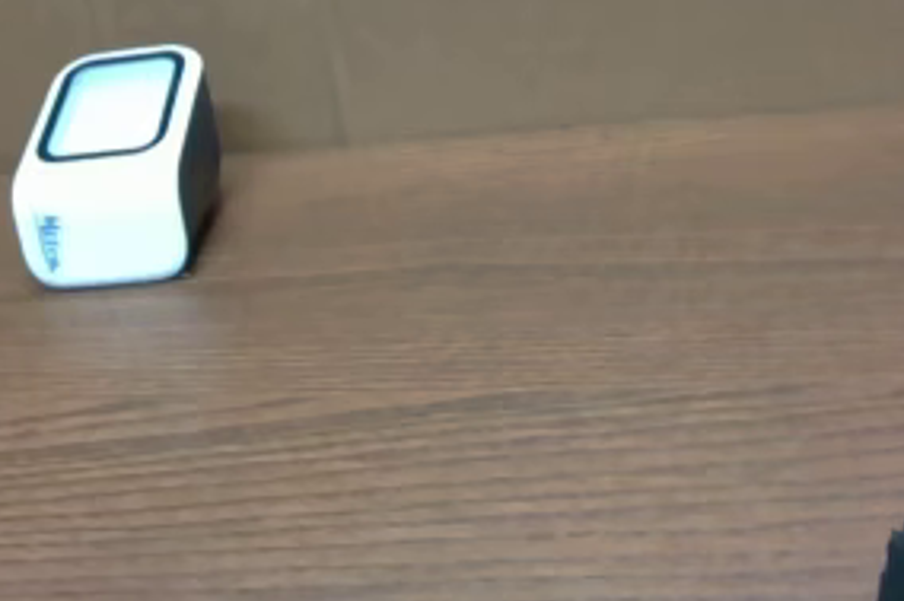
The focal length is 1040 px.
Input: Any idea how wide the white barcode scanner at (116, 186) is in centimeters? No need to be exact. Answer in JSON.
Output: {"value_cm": 10}
